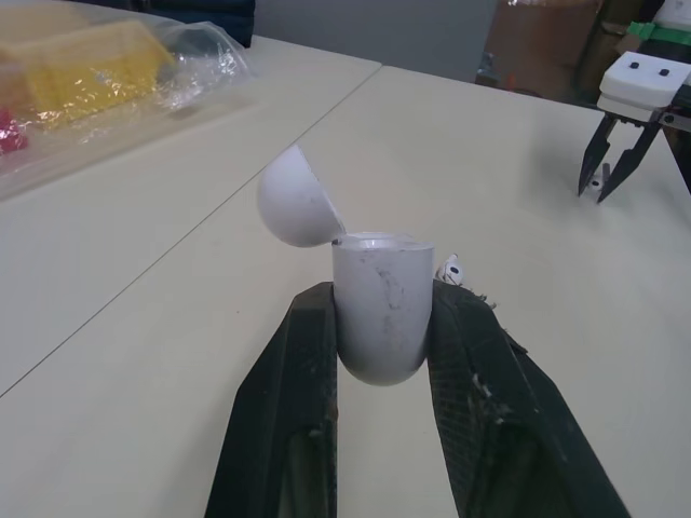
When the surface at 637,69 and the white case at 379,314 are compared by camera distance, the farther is the surface at 637,69.
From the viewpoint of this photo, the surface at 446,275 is 27 centimeters away.
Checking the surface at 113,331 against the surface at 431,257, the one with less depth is the surface at 431,257.
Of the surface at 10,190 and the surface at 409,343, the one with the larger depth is the surface at 10,190.
